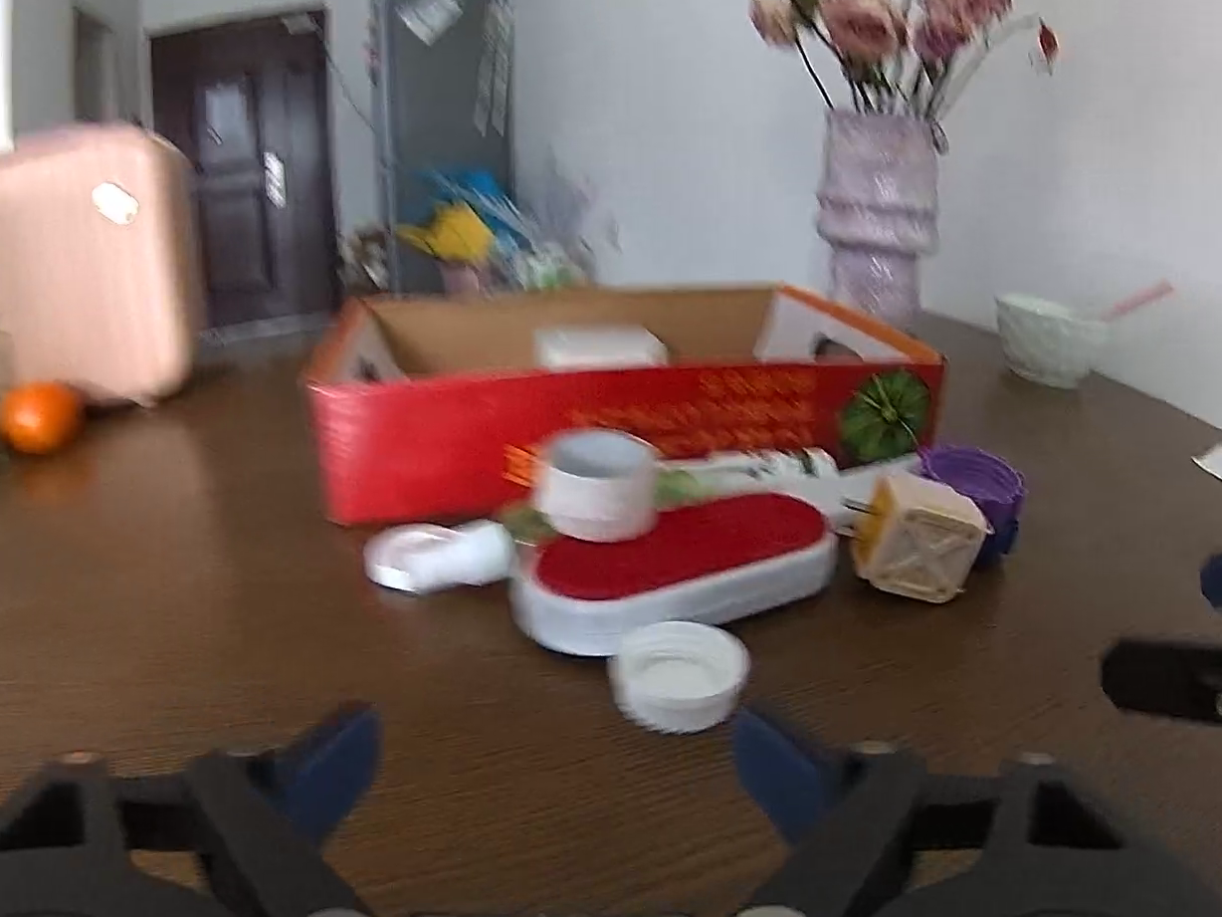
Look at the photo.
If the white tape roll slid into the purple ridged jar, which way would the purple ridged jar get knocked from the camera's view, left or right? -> Right.
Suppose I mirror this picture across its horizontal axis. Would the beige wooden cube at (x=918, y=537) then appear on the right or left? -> Right.
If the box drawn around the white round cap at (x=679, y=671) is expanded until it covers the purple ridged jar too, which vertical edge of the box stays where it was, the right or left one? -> Left.
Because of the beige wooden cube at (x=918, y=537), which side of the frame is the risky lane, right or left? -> Right.
